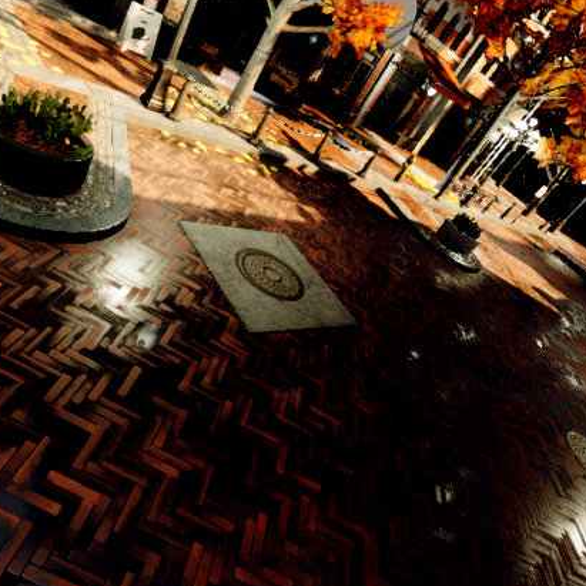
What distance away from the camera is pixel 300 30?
929 centimetres

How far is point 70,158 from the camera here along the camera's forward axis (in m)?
4.52

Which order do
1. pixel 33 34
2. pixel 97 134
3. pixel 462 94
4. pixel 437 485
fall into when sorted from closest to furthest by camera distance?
pixel 437 485
pixel 97 134
pixel 33 34
pixel 462 94

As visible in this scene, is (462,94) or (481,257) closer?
(481,257)

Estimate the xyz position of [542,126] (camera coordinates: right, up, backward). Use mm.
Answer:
(22206, 14961, -41550)

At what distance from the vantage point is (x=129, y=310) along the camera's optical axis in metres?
4.35

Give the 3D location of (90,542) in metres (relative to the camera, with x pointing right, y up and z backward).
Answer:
(-1.23, -1.50, -2.72)

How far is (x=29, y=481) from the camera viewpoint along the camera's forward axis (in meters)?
2.79

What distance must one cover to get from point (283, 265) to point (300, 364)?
195cm

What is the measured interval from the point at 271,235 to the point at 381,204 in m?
5.90

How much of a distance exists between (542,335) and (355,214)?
16.9 ft

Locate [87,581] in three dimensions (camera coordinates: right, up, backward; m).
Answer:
(-1.17, -1.64, -2.57)

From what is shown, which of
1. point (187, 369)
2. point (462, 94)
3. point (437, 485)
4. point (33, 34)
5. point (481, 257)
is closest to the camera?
point (187, 369)

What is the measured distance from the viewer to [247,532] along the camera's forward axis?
10.8 ft

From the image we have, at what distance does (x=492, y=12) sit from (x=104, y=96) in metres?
11.5

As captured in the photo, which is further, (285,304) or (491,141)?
(491,141)

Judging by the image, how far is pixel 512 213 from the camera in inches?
955

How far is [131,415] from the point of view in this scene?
351 cm

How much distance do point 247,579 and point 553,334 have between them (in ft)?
35.1

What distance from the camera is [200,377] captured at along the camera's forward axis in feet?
13.8

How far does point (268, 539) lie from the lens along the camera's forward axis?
336 centimetres

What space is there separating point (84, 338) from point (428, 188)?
50.5ft

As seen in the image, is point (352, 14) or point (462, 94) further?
point (462, 94)
